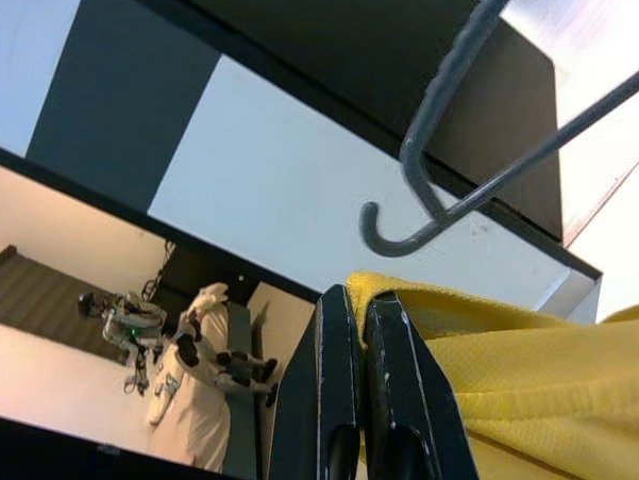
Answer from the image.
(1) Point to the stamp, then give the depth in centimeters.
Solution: not in this picture
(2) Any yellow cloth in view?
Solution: yes
